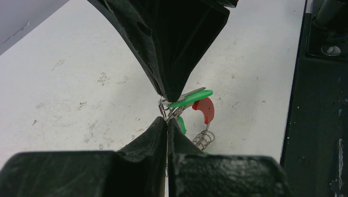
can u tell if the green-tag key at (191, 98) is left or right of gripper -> right
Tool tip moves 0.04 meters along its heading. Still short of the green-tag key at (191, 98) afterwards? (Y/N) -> N
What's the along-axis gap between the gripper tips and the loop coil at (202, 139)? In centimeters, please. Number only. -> 4.7
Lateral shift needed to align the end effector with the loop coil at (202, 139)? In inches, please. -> right by 2.0
